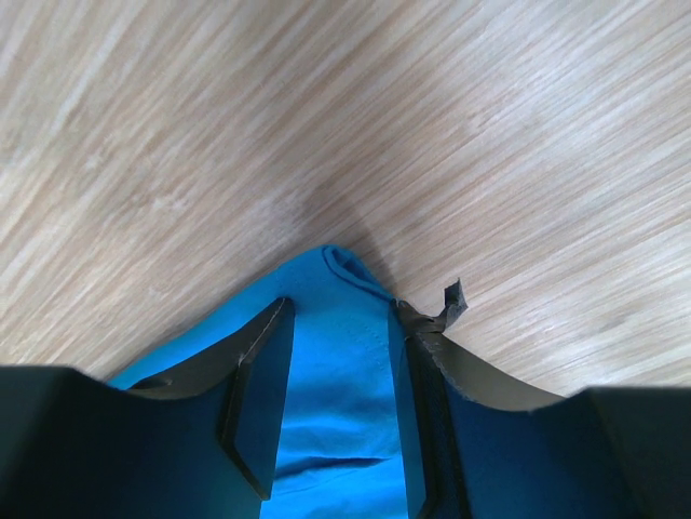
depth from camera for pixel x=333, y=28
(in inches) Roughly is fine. Maybe 4 in.
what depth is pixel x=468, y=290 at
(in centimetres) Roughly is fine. Roughly 15 cm.
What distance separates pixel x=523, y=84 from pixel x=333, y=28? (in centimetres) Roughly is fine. Around 5 cm, point to point.
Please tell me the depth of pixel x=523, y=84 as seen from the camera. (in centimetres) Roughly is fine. Roughly 11 cm from the viewpoint.
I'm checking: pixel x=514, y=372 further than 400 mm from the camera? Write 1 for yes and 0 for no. 0
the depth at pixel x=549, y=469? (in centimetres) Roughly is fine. 4 cm or so.
